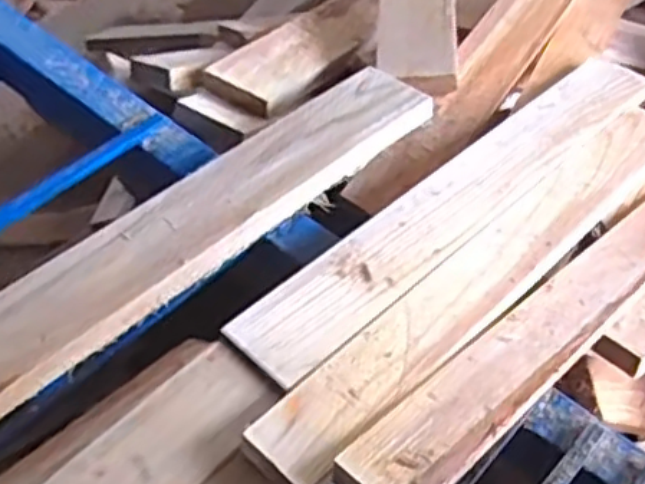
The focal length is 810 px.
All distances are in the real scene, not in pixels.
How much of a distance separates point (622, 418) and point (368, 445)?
0.273 metres

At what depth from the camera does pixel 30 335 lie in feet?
1.778

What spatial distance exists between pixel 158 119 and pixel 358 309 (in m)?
0.266

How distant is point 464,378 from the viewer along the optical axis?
19.88 inches

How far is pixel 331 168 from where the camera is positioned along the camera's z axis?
2.129ft

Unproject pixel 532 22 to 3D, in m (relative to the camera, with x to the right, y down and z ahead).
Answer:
(0.213, -0.222, 0.810)

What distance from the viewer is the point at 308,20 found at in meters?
0.837

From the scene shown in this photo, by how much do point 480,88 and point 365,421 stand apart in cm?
39.0

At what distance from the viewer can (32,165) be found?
188.0 cm

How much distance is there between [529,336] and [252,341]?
0.607 ft

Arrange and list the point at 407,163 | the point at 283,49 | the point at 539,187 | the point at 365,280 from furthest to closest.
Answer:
1. the point at 283,49
2. the point at 407,163
3. the point at 539,187
4. the point at 365,280

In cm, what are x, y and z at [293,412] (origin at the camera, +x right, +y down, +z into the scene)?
(-1.6, 10.2, 48.4)

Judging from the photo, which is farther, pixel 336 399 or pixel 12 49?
pixel 12 49

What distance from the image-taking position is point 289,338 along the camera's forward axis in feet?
1.732

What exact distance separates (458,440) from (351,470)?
6.7 cm

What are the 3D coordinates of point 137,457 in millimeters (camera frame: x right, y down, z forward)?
(-105, 124, 477)

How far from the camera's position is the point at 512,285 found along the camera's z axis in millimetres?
570

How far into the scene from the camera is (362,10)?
33.66 inches

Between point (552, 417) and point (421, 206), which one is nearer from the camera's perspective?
point (552, 417)

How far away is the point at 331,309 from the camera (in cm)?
54.7

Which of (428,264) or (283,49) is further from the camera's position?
(283,49)

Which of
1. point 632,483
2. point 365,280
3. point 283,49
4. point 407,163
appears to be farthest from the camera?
point 283,49

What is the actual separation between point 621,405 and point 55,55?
0.578 m
